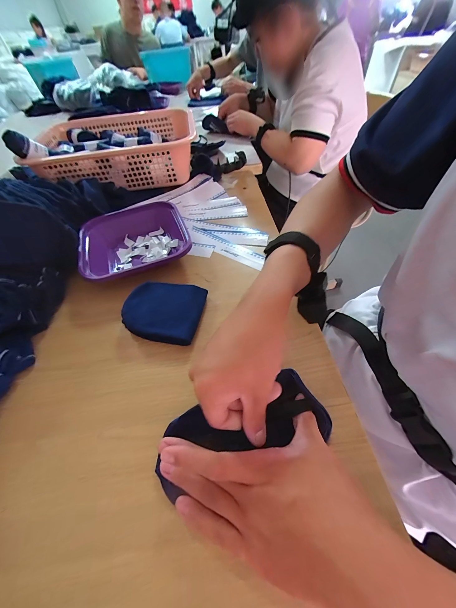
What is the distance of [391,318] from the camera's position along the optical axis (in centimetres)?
30.3

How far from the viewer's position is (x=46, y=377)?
0.954 ft

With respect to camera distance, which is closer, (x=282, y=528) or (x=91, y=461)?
(x=282, y=528)

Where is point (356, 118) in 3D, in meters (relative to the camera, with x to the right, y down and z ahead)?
(0.381, -0.550, 0.679)

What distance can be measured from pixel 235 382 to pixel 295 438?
0.085 meters

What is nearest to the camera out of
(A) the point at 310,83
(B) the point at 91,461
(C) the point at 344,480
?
(C) the point at 344,480

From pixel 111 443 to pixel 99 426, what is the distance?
2.5 cm

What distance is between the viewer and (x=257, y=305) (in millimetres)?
208

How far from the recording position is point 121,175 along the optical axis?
531 mm

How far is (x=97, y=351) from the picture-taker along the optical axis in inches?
12.34

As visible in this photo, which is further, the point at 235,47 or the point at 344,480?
the point at 235,47

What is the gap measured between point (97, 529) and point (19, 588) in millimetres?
61

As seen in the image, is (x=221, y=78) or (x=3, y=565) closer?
(x=3, y=565)

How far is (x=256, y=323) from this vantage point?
20.4 cm

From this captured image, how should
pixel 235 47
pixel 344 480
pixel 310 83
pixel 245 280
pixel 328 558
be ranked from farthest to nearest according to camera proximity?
pixel 235 47, pixel 310 83, pixel 245 280, pixel 344 480, pixel 328 558

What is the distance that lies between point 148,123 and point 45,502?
32.44 inches

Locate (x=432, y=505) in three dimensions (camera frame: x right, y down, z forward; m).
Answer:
(0.261, 0.257, 0.292)

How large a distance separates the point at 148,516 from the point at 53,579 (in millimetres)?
78

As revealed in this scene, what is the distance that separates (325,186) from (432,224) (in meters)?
0.140

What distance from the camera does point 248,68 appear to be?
117.4cm

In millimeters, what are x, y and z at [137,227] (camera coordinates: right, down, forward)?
(-186, -157, 470)

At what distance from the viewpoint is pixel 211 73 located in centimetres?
108.7

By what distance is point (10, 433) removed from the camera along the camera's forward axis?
0.249 metres
